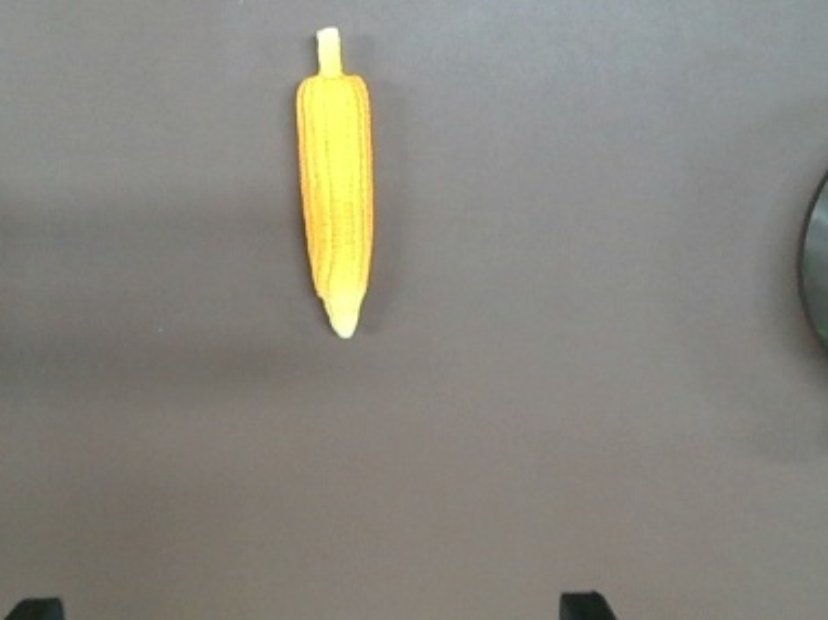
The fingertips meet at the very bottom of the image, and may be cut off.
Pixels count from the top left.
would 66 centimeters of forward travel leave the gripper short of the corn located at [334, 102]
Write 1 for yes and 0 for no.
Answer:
0
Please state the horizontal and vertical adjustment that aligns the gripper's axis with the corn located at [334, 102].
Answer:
left by 0.9 centimeters; up by 14.2 centimeters
